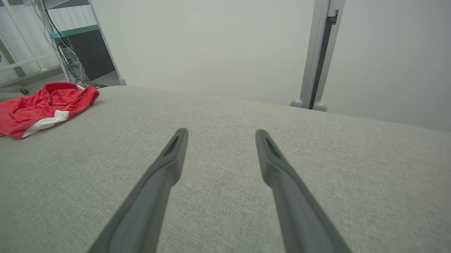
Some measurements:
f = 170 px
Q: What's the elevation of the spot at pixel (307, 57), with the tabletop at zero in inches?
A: 1.1 inches
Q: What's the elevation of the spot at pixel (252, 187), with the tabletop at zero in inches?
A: 0.0 inches
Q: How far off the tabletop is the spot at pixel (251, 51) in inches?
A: 1.6 inches
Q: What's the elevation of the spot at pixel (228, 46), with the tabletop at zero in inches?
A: 2.3 inches
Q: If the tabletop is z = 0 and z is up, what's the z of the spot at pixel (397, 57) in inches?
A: 1.6 inches
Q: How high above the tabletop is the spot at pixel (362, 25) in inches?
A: 4.3 inches
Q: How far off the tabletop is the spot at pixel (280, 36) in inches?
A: 3.4 inches
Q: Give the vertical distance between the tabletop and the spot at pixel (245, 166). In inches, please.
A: 0.0 inches
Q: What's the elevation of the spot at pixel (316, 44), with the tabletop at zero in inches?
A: 2.5 inches
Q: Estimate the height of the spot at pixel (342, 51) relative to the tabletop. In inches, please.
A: 1.8 inches
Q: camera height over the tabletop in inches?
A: 5.7 inches
